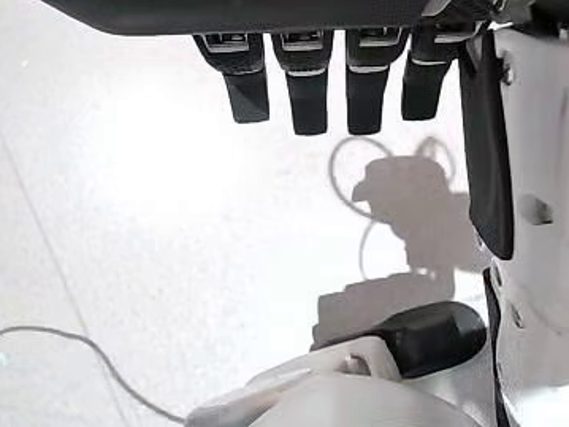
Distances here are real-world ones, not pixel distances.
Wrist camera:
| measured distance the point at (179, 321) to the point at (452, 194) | 13 inches |
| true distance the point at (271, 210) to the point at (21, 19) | 17 inches |
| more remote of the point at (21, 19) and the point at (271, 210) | the point at (21, 19) |
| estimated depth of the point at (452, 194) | 22 inches |
